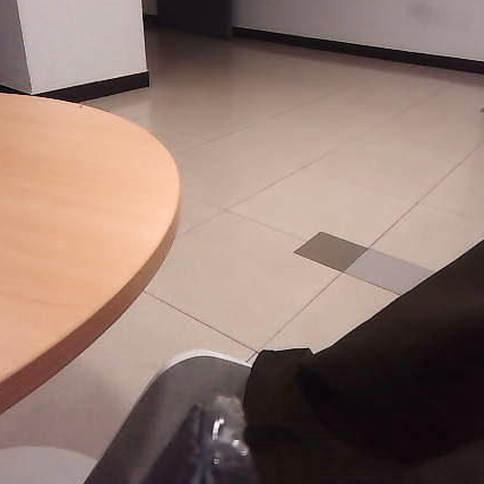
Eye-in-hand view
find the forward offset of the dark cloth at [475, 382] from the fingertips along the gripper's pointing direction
22.0 centimetres
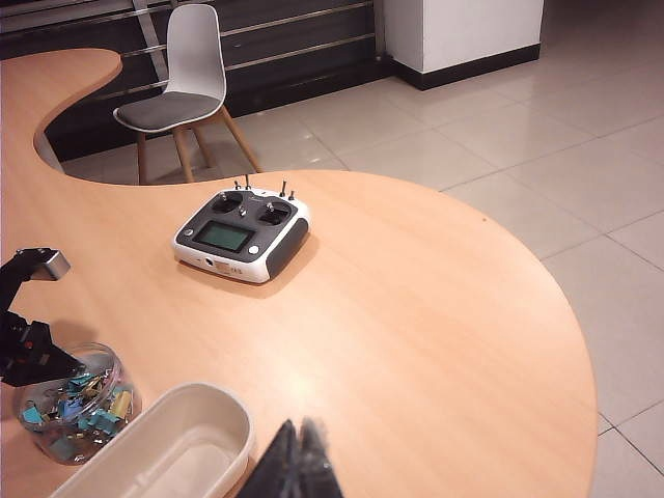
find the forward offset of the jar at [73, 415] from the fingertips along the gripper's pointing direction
22.2 centimetres
